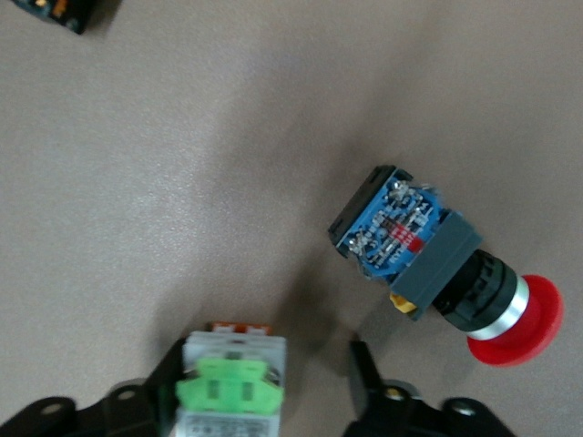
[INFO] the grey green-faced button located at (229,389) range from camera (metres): 0.124
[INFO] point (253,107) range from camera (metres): 0.136
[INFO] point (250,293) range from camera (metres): 0.146
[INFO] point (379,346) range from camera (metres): 0.151
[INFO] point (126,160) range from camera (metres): 0.138
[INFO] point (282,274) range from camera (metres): 0.145
